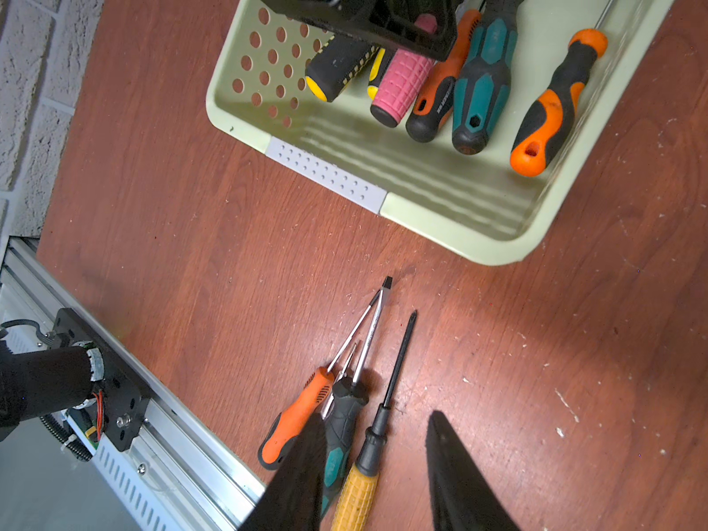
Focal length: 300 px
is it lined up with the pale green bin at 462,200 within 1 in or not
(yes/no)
no
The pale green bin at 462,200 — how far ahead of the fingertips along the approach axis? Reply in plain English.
5.4 in more.
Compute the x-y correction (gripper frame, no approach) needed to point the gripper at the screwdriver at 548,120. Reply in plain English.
In the tool frame, pointing the fingers straight at the screwdriver at 548,120 calls for a shift of 3.5 in to the right and 3.1 in up.
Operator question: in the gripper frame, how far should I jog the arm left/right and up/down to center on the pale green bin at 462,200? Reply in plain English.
Move the gripper 2.1 in to the right and 1.3 in up.
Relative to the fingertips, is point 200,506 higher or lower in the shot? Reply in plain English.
In the shot, point 200,506 appears lower than the fingertips.
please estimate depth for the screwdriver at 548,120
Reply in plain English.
6.3 in, roughly.
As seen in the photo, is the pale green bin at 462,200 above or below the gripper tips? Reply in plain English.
The pale green bin at 462,200 appears above the gripper tips in the photo.
